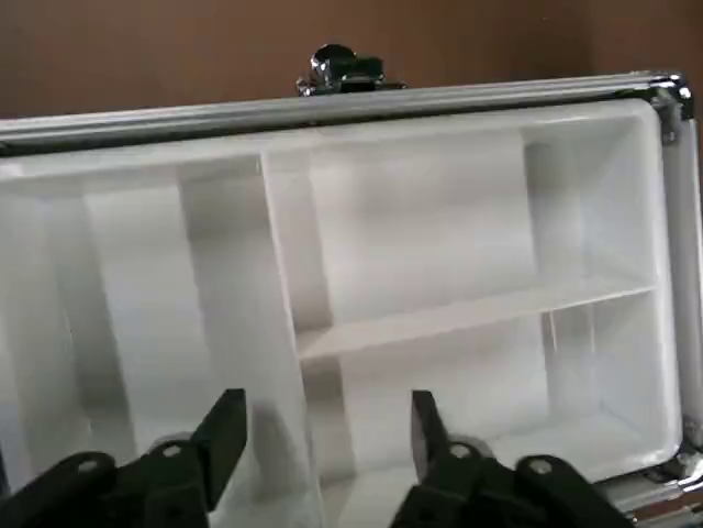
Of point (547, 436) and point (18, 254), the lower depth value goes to point (18, 254).
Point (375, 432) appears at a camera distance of 17.8 centimeters.
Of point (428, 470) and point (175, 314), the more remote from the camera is point (175, 314).
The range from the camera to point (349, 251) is 17.0 centimeters.
